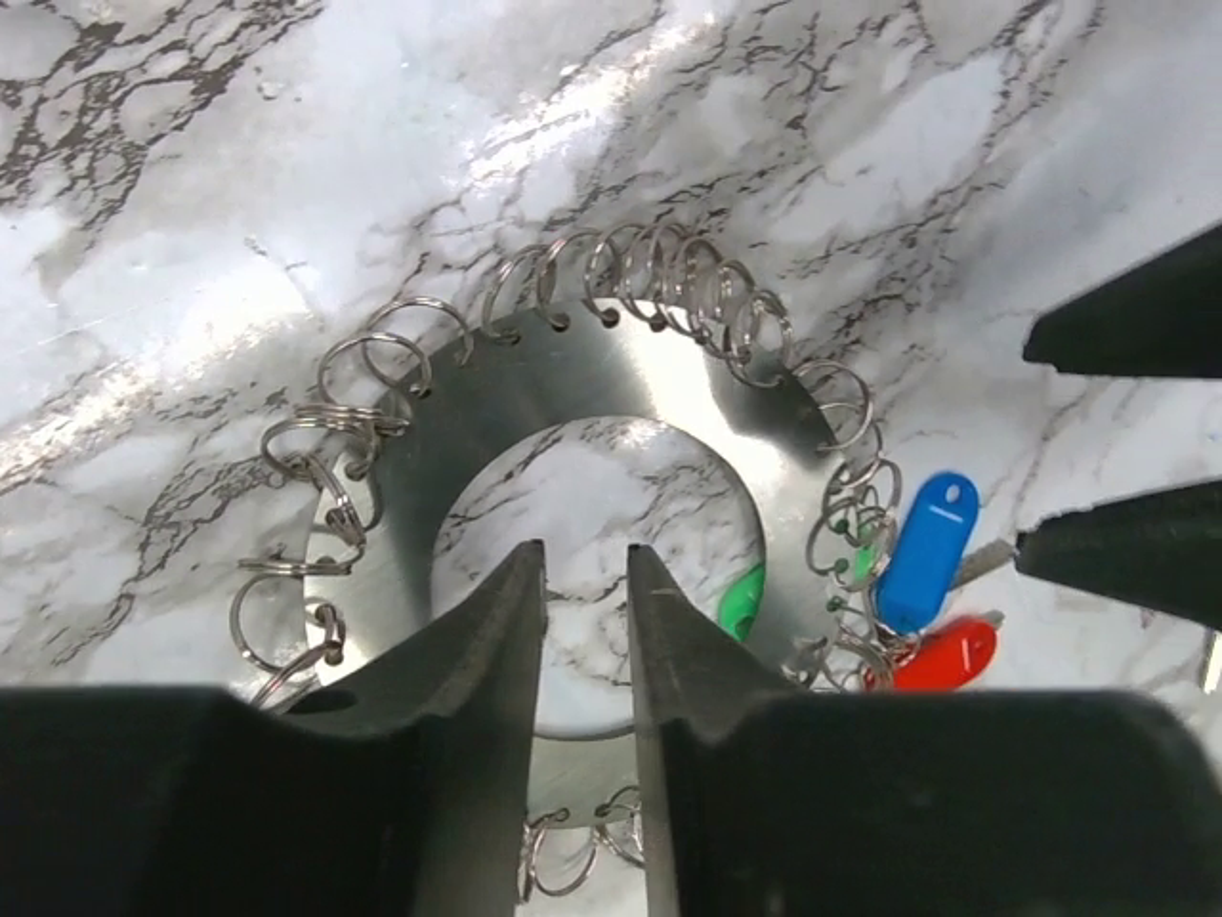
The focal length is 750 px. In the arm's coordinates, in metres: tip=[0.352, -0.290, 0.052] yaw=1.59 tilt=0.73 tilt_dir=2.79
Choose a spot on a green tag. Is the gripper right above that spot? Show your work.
Green tag: pixel (739, 602)
Where the gripper would land: (545, 518)
Offset right in the image ≈ 0.052 m
Offset up in the image ≈ -0.028 m
Image right, in the arm's axes = (cos(yaw), sin(yaw)) = (cos(1.59), sin(1.59)) = (-0.019, 1.000)
Image up, in the arm's axes = (-sin(yaw), cos(yaw)) = (-1.000, -0.019)
Move = offset right × image right + offset up × image up = 0.052 × (-0.019, 1.000) + (-0.028) × (-1.000, -0.019) = (0.027, 0.053) m
New position = tip + move = (0.352, -0.290) + (0.027, 0.053) = (0.379, -0.237) m
Length of the move = √(0.027² + 0.053²) = 0.059 m
Lined up (within 0.02 m)? 0.059 ≥ 0.02, so no
